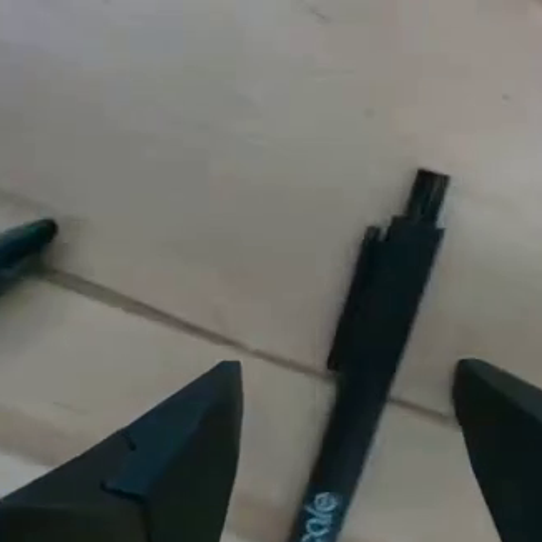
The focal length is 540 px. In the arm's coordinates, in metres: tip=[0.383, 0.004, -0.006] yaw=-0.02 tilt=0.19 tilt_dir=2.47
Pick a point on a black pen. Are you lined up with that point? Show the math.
Black pen: pixel (366, 356)
Spot straight below the gripper: (367, 390)
Error right in the picture ≈ 0.000 m
Error up in the picture ≈ 0.008 m
Picture right, in the arm's axes = (cos(yaw), sin(yaw)) = (cos(-0.02), sin(-0.02)) = (1.000, -0.020)
Picture up, in the arm's axes = (-sin(yaw), cos(yaw)) = (0.020, 1.000)
Move = error right * picture right + error up * picture up = 0.000 * (1.000, -0.020) + 0.008 * (0.020, 1.000) = (0.000, 0.008) m
Goal = tip + move = (0.383, 0.004) + (0.000, 0.008) = (0.383, 0.012) m
Length of the move = sqrt(0.000^2 + 0.008^2) = 0.008 m
Lined up (within 0.02 m)? 0.008 < 0.02, so yes
